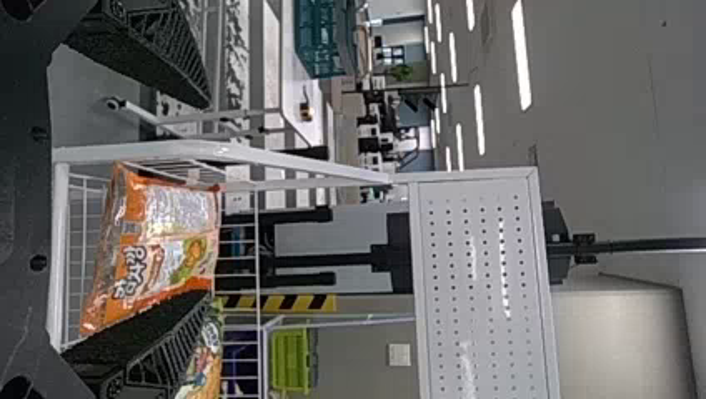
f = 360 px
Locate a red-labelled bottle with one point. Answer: I don't see the red-labelled bottle anywhere in the frame.
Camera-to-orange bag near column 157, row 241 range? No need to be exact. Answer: Close to 0.4 m.
